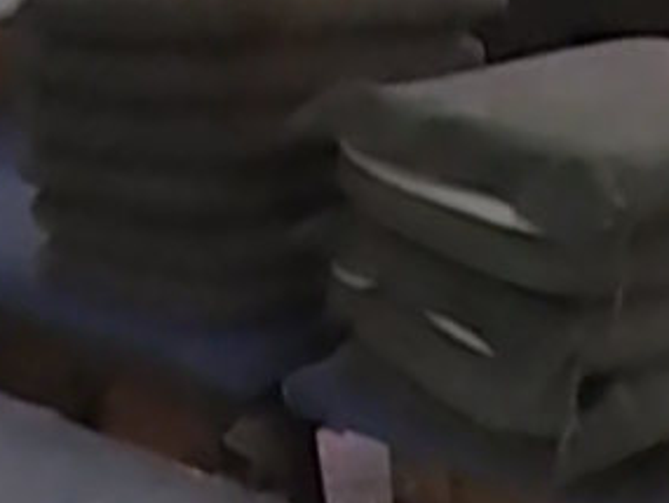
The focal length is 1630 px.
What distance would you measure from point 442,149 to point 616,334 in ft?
0.717

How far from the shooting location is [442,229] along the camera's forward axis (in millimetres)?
1374

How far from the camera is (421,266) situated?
143.1cm

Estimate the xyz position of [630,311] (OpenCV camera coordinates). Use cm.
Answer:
(22.1, 4.5, 122.3)

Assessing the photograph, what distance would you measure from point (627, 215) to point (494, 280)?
0.784 ft

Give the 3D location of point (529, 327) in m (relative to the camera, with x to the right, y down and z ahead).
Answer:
(0.168, 0.066, 1.408)

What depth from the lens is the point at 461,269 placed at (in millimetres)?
1399

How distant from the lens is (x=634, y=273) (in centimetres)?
118.8

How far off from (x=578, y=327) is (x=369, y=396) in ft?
1.311

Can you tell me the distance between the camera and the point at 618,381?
1251 millimetres

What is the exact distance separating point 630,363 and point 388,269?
1.000ft

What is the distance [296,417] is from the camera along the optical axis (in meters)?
1.684

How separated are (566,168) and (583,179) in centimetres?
3.2

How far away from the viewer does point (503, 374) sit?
4.735ft

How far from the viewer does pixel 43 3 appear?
172.1 centimetres

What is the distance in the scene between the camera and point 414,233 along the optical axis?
4.568 feet

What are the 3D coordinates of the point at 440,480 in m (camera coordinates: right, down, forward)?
(0.101, 0.218, 1.550)

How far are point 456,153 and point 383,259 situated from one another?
0.634ft
